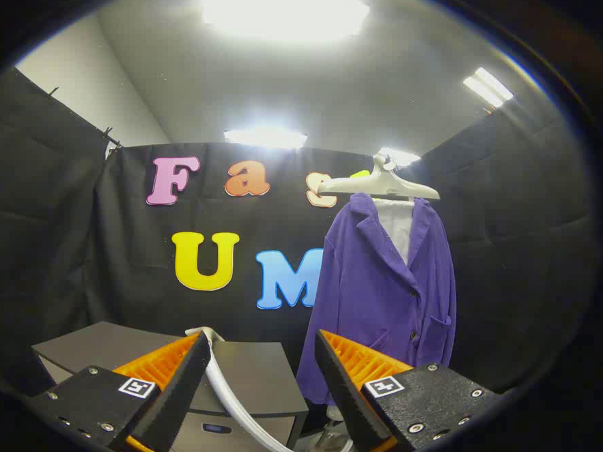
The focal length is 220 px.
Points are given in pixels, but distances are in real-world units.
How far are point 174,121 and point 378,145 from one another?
3.21 m

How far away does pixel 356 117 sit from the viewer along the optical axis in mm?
2708

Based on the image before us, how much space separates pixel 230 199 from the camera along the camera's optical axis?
1073 mm

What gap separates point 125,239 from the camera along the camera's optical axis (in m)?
0.79

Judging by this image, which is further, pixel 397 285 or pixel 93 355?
pixel 397 285

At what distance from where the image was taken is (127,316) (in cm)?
67.7

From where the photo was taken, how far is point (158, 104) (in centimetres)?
183.0

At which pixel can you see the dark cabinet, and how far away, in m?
(256, 373), 0.320 m

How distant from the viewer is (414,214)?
54.9cm

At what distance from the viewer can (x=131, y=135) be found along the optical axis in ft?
4.94

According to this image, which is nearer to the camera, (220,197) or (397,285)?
(397,285)

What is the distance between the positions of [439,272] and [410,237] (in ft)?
0.45

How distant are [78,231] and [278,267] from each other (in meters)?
0.98

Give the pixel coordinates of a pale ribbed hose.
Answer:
[235,405]

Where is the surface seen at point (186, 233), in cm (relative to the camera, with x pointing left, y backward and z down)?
(53.2, -94.7, 3.7)

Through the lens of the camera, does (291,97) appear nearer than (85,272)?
No

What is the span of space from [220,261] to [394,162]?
840mm

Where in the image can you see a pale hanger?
[380,183]

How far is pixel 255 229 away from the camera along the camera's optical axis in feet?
3.42

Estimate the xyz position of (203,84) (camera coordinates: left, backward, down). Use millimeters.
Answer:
(929, -1760, -1777)
